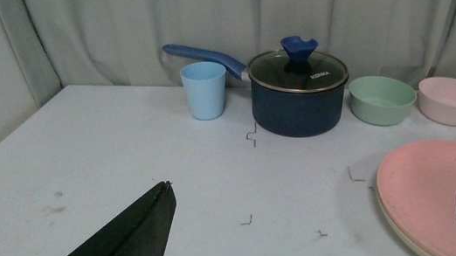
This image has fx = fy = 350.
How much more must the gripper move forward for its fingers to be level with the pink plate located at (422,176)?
29.4cm

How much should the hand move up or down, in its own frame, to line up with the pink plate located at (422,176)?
24.8cm down

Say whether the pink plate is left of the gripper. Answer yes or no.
No

